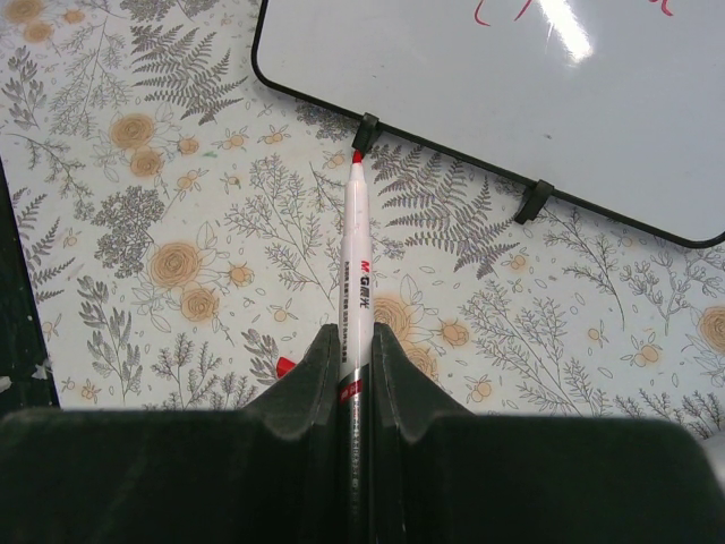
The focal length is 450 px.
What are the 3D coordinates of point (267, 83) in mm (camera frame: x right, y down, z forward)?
(-84, -172, 393)

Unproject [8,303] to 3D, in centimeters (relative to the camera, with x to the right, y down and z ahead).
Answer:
(-27.8, 2.1, 34.5)

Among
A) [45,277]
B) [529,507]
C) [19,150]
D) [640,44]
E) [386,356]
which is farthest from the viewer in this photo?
[19,150]

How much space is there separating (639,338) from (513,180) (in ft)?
0.51

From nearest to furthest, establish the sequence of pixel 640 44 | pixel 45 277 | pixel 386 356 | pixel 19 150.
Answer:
pixel 386 356 → pixel 640 44 → pixel 45 277 → pixel 19 150

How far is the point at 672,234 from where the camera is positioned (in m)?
0.34

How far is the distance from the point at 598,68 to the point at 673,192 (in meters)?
0.11

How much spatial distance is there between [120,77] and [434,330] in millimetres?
385

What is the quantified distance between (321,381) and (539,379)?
27.7 centimetres

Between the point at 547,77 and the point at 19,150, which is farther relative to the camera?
the point at 19,150

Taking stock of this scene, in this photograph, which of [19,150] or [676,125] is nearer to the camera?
[676,125]

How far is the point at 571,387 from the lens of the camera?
0.32m

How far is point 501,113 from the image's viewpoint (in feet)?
1.15

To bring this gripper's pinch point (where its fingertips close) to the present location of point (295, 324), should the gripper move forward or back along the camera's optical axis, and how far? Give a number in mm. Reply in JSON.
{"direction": "forward", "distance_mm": 189}

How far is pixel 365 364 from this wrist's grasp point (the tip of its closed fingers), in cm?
3.7

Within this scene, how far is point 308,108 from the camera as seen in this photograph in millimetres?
417

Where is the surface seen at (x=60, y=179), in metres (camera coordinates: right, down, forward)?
(-0.265, -0.085, 0.386)

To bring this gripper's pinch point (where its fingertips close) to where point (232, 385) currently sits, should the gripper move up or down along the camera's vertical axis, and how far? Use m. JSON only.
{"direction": "down", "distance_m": 0.060}

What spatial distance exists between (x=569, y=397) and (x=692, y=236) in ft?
0.51

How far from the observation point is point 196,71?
0.43 meters

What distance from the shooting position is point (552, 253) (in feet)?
1.19

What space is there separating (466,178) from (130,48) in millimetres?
360

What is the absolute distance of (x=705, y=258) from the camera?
14.20 inches

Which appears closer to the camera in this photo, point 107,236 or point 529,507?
point 529,507

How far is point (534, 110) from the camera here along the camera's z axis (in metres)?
0.34

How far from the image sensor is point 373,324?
0.12m

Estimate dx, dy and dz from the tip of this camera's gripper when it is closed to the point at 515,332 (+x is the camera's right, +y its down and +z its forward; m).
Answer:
(0.117, 0.023, 0.188)
